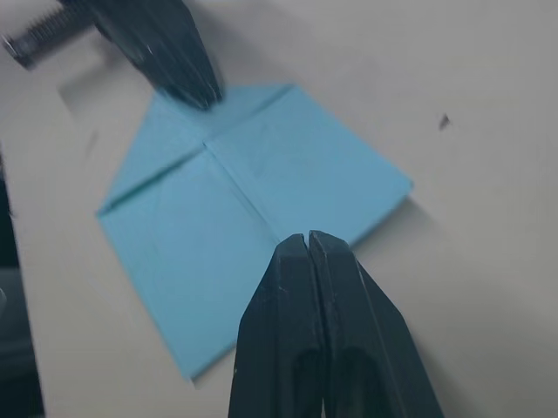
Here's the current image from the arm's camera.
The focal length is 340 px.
1. From the camera, how far is the spot at x=199, y=281? A rough figure will do. Reply in plain English.
I'd say 11cm.
2. How far from the camera would you say the spot at x=384, y=223 is? A rough figure will do. Reply in plain English.
The camera is 11cm from the spot at x=384, y=223.
3. Looking at this photo, would you say the spot at x=207, y=247 is nearer to the camera than the spot at x=463, y=364?
no
4. Guess how far the spot at x=64, y=79 is from the lens. A rough figure will do. Reply in plain English.
About 18cm.
5. The spot at x=486, y=292 vs the spot at x=201, y=104: is the first one nearer the camera?
yes
6. Distance from the spot at x=207, y=247 to the spot at x=384, y=223? A rough figure will do. Reply in plain English.
Looks like 6cm.
7. What is the true 3D distance from the spot at x=64, y=79 to the spot at x=486, y=292? A rough figure will do. Reply in plain English.
It comes to 22cm.
